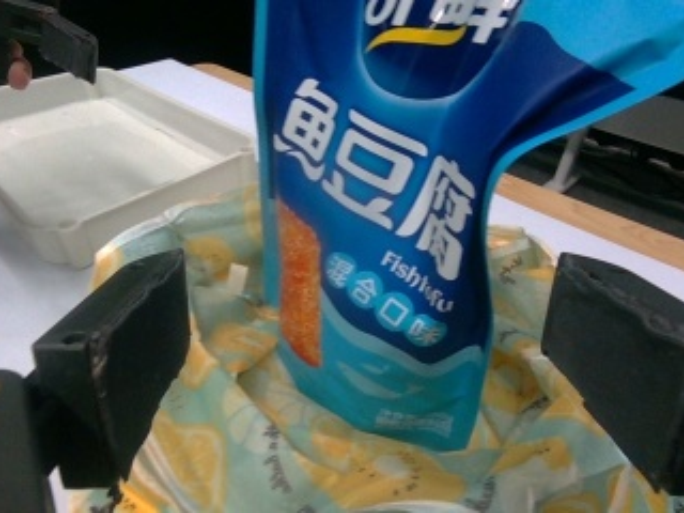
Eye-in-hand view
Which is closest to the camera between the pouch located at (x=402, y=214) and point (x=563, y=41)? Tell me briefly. Looks like point (x=563, y=41).
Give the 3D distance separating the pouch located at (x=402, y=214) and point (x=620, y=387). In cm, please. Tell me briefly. The distance is about 10.9 centimeters.
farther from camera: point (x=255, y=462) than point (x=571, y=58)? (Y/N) Y
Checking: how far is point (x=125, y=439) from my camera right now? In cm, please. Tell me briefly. Roughly 7.1 centimeters from the viewpoint.
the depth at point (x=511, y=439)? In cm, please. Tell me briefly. Around 23.6 centimeters.
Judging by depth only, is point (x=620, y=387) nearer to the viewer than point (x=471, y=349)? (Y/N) Y
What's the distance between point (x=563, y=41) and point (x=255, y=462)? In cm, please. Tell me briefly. My estimate is 16.4 centimeters.
